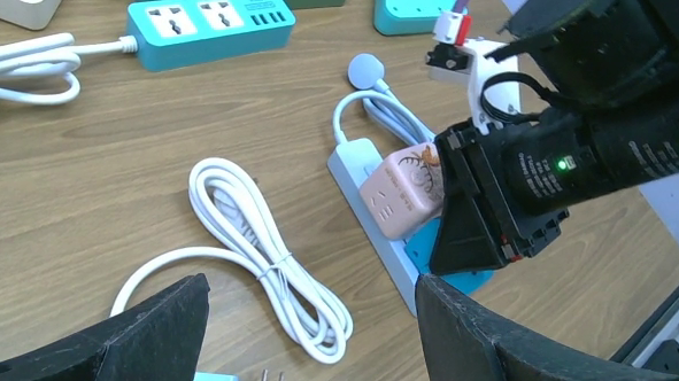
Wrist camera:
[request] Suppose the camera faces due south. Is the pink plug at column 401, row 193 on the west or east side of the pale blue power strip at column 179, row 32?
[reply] west
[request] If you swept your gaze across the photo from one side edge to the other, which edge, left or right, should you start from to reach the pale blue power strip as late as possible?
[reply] right
